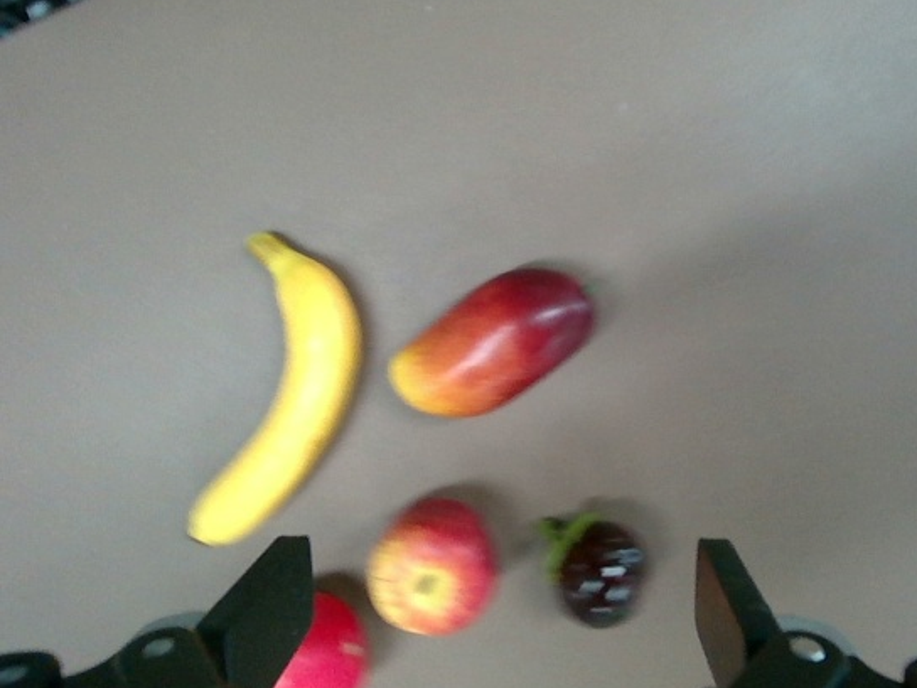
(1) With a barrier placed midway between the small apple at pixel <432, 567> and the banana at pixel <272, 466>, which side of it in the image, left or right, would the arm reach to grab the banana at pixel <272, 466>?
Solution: left
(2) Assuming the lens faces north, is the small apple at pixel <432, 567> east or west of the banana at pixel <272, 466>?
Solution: east
